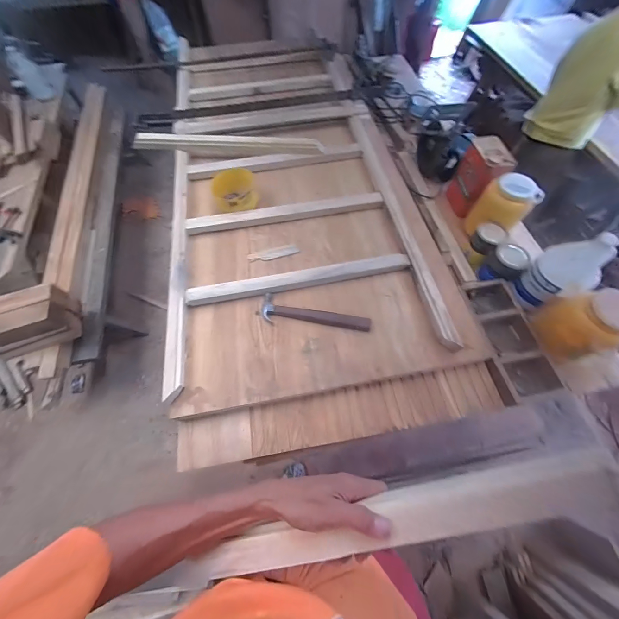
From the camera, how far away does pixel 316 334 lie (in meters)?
0.817

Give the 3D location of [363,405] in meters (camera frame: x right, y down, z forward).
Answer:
(0.153, 0.270, 0.778)

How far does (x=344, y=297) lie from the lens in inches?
35.19

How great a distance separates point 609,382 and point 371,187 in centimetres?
102.2

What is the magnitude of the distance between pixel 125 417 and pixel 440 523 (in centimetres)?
198.8

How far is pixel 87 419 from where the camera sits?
68.25 inches

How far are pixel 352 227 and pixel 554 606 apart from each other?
1.752 metres

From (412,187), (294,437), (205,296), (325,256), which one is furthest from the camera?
(412,187)

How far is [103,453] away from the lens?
1.658 m

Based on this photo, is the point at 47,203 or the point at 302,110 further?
the point at 47,203

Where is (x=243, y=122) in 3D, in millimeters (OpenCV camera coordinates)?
(-302, -864, 1277)

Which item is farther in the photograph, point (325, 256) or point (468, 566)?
point (468, 566)

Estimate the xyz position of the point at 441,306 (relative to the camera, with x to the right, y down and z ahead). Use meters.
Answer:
(0.387, -0.007, 0.811)

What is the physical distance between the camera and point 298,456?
133.0 cm

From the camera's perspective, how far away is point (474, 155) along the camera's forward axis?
1085 millimetres

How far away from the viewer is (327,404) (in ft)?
2.552

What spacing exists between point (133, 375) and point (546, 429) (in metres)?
2.619

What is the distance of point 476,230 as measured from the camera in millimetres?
995

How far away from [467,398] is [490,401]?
0.199 ft

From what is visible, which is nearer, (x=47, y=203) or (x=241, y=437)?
(x=241, y=437)

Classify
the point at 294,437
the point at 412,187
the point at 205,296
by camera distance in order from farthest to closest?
the point at 412,187 → the point at 205,296 → the point at 294,437

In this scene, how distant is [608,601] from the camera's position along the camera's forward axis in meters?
0.926

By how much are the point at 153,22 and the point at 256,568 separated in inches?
104.13
